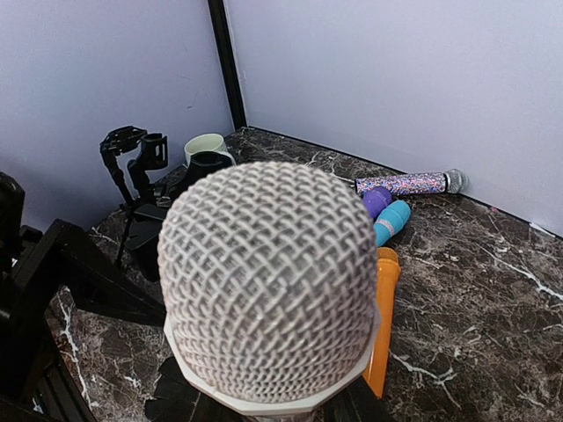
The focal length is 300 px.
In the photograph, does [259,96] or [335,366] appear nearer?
[335,366]

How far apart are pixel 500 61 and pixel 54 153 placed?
878 mm

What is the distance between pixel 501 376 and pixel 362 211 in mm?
407

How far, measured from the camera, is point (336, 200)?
0.200 ft

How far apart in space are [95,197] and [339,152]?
60.4cm

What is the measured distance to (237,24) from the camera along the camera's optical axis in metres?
0.687

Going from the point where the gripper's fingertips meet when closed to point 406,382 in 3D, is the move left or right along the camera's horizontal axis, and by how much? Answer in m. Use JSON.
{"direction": "right", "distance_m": 0.162}

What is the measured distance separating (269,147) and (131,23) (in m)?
0.462

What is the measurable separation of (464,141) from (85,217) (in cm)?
85.0

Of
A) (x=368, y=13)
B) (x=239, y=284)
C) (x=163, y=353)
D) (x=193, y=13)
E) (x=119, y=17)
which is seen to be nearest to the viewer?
(x=239, y=284)

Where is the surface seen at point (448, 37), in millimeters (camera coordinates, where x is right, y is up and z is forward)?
(304, 303, 403)

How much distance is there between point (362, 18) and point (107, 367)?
746 mm

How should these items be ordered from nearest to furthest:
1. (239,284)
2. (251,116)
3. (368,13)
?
1. (239,284)
2. (368,13)
3. (251,116)

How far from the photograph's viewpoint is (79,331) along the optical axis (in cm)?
40.5

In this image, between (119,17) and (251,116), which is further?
(251,116)

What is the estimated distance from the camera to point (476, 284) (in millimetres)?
383

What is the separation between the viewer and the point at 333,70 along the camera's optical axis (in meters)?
0.604

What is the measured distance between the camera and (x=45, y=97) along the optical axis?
1.528 feet

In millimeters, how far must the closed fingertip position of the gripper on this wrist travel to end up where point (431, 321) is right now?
356

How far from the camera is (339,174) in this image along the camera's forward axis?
62.9cm

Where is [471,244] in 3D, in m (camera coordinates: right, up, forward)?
(0.340, -0.057, 0.439)

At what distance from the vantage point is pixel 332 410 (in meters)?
0.069

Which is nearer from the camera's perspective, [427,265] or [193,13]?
[427,265]

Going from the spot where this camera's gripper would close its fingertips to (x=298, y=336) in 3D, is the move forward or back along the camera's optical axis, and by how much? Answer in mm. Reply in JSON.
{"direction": "back", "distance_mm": 39}

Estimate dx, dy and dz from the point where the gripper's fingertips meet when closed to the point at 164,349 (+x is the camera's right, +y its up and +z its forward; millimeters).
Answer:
(-155, -143, 284)

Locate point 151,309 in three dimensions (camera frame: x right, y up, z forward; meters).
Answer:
(-0.068, -0.055, 0.155)

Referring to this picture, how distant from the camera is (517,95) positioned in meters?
0.371
